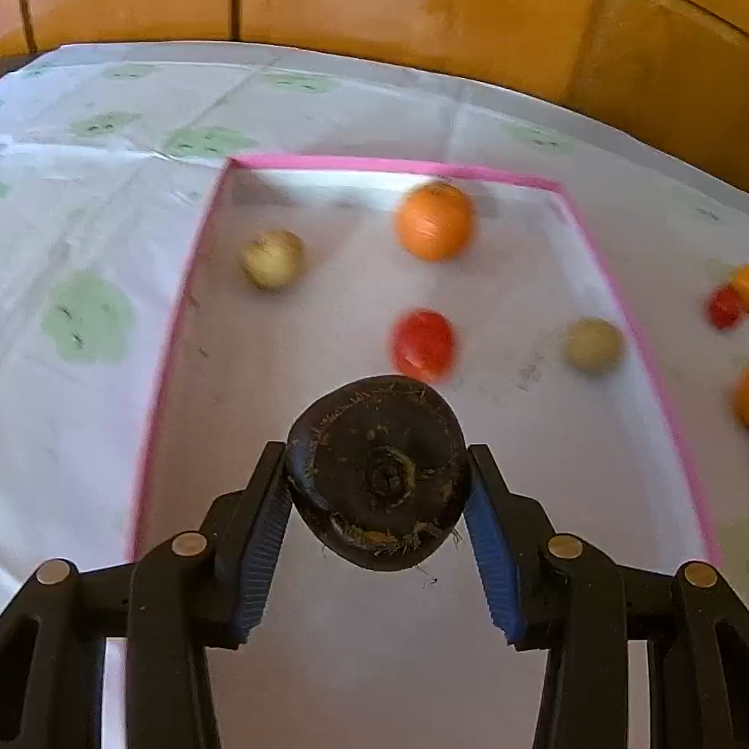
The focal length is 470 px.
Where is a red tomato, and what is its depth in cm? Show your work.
Pixel: (423, 343)
Edges: (390, 346), (456, 346)
Size in pixels = 456 − 390 = 66 px
Actual size ≈ 2.5 cm
Distance from the camera = focal length × actual size ÷ size in pixels = 470 × 2.5 ÷ 66 = 17.8 cm
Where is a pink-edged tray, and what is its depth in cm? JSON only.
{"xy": [532, 460], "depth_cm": 17.0}
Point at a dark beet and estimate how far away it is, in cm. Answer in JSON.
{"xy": [379, 475], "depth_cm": 9.8}
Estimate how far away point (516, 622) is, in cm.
6.1
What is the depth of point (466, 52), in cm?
40.8
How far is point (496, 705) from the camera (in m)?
0.112
